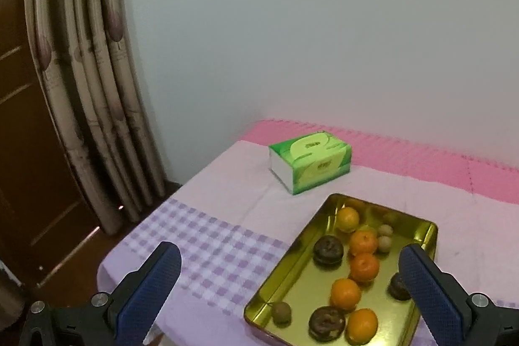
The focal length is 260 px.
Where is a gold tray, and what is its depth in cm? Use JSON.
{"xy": [288, 275], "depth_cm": 32.5}
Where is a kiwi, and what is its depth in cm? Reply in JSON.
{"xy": [280, 312], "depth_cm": 26.6}
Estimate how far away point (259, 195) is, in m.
0.47
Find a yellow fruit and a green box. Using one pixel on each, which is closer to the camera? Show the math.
Yellow fruit: at (348, 219), depth ~ 37.2 cm
Green box: at (310, 161), depth ~ 45.1 cm
Comparison: 37.2 < 45.1
Closer to the camera: yellow fruit
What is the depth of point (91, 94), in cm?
76.9
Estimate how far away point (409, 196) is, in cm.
44.2
